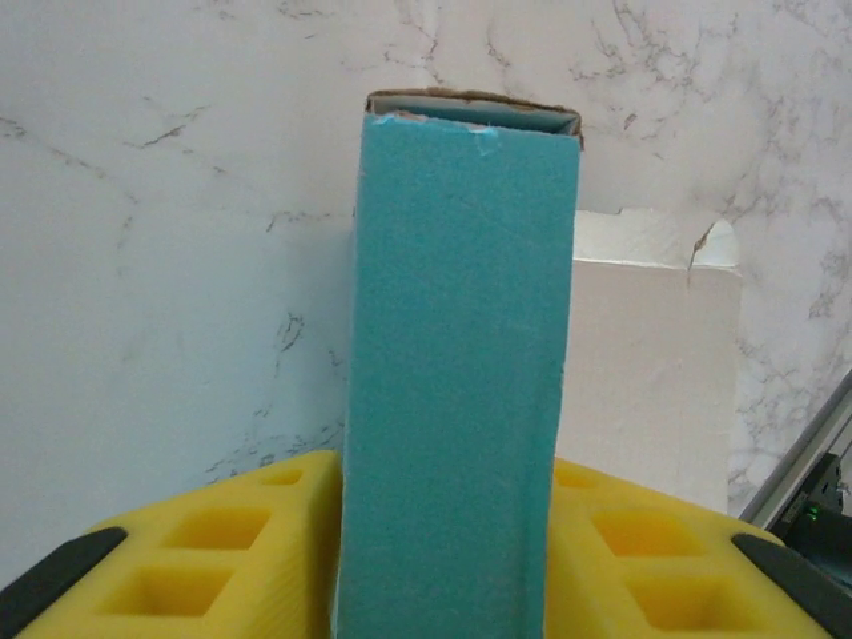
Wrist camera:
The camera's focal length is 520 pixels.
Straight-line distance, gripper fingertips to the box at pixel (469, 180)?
5.5 cm
